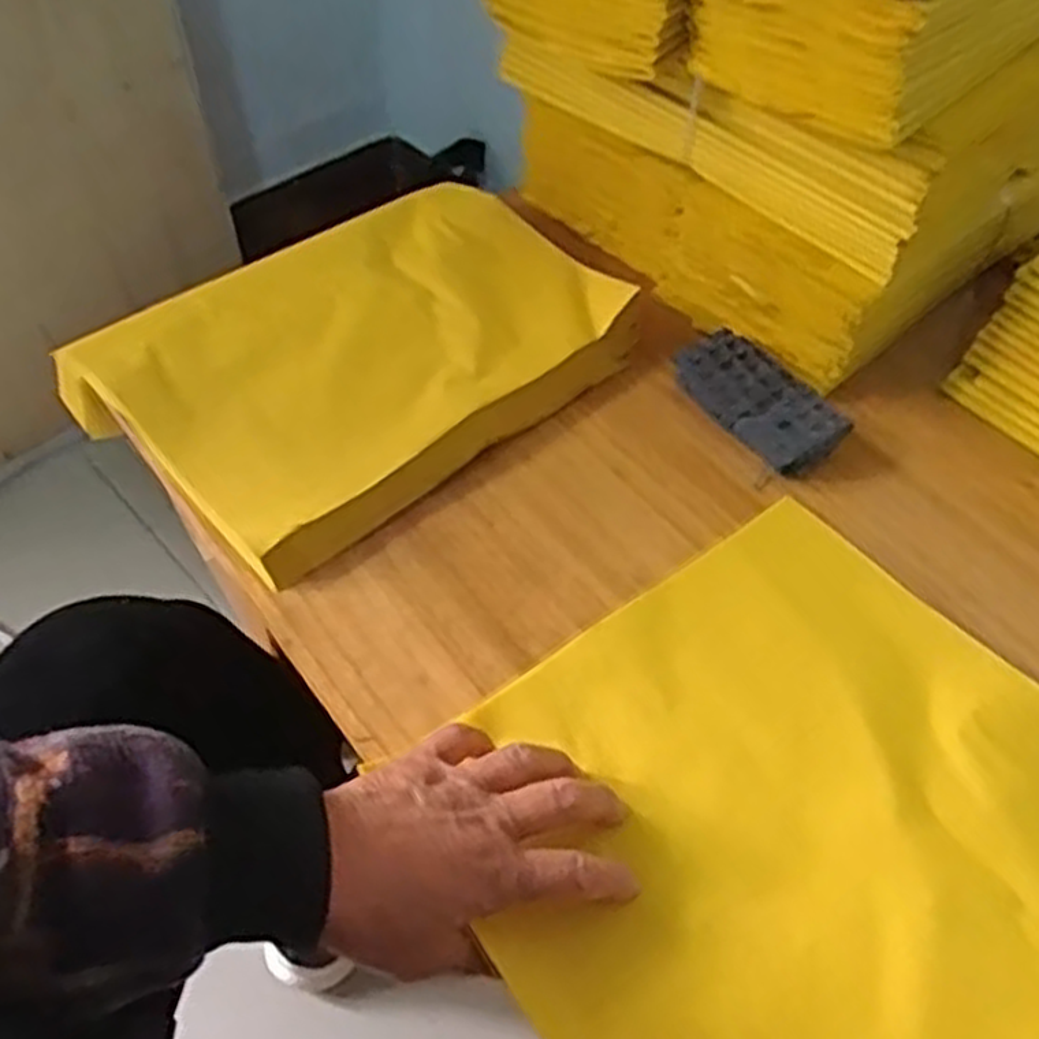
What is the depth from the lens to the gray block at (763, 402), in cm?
61.4
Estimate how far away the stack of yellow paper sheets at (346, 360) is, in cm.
64.1
